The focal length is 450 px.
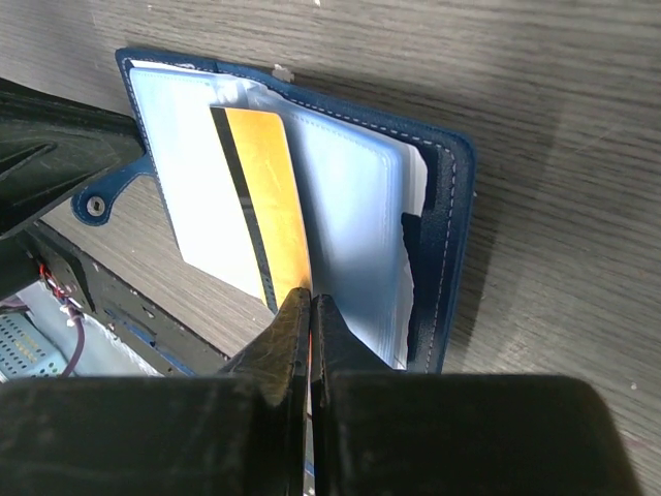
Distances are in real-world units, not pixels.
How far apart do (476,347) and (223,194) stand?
0.350 ft

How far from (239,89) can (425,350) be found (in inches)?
3.99

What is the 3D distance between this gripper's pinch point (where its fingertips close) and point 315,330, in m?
0.04

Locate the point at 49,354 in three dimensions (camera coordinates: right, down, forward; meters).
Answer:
(-0.488, 0.185, 0.756)

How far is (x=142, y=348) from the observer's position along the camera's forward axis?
0.40m

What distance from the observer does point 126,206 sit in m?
0.27

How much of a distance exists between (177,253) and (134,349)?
0.21 metres

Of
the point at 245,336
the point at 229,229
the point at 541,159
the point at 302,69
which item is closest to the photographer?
the point at 541,159

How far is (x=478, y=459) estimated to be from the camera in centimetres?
3.1

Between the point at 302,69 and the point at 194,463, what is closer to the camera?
the point at 194,463

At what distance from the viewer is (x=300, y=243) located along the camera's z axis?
14.6cm

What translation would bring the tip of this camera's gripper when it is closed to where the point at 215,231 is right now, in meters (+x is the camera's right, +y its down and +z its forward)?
(-0.043, -0.024, 0.041)

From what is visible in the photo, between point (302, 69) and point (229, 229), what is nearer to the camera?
point (302, 69)

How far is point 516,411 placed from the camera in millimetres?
33

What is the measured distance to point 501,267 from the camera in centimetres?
12.5

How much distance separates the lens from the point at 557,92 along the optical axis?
9.4 cm

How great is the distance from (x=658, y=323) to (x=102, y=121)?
209mm

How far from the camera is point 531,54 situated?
0.305 ft

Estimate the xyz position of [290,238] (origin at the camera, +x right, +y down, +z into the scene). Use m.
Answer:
(-0.013, -0.003, 0.148)

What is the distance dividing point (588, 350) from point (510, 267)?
0.100 ft

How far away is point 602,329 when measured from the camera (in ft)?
0.38

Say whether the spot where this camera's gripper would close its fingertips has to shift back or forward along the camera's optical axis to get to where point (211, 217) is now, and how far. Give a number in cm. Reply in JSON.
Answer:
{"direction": "forward", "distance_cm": 3.8}

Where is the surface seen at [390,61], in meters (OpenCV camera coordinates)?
(0.015, -0.047, 0.113)

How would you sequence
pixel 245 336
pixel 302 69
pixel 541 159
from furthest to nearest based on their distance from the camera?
pixel 245 336, pixel 302 69, pixel 541 159

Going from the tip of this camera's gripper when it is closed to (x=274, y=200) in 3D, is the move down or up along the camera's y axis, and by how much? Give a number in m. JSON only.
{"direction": "up", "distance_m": 0.033}

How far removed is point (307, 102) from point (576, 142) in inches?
2.79

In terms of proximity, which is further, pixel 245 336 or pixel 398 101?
pixel 245 336
